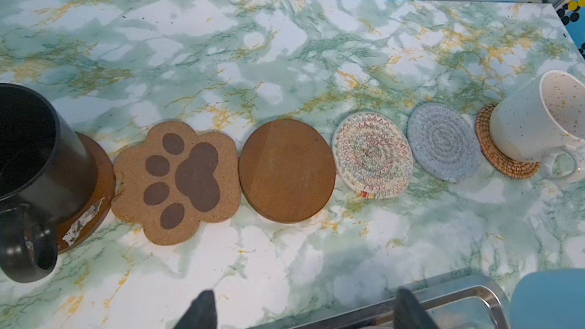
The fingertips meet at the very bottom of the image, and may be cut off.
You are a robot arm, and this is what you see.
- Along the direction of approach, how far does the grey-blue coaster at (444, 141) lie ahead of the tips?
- The approach-axis offset between the TCP and the grey-blue coaster at (444, 141) is 32.1cm.
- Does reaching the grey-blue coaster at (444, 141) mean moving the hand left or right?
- Relative to the end effector, the grey-blue coaster at (444, 141) falls on the right.
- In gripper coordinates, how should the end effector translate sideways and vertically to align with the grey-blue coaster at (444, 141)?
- The sideways and vertical offset from the gripper's axis to the grey-blue coaster at (444, 141) is 19.2cm to the right and 14.0cm down.
